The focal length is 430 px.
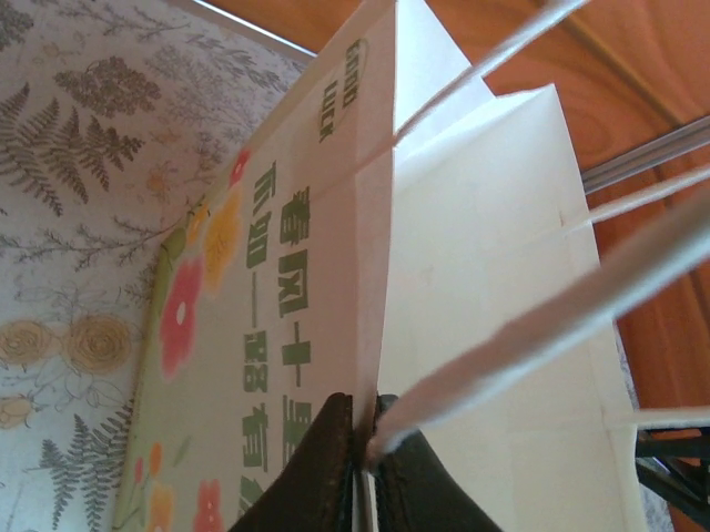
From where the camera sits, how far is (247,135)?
410 millimetres

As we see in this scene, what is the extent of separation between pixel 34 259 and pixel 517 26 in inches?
22.08

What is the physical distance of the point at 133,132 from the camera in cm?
34.3

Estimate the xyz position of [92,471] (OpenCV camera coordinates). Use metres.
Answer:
(-0.162, 0.127, 0.263)

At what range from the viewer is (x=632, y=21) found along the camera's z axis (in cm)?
54.2

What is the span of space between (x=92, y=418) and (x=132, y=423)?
2.4 cm

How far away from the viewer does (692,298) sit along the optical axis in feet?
2.422

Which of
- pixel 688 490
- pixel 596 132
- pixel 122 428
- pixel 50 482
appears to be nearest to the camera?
pixel 50 482

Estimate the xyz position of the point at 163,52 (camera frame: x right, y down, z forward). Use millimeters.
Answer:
(-171, -189, 381)

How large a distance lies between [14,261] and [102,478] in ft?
0.483

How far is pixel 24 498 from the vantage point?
24.2 centimetres

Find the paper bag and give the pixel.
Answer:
[477, 277]

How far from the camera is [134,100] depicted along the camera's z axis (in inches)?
13.85

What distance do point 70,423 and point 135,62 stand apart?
0.286 m

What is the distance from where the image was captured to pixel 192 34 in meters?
0.406

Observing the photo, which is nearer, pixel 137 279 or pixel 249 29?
pixel 137 279

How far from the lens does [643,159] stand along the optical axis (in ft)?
2.663

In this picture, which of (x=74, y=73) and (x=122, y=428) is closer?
(x=122, y=428)
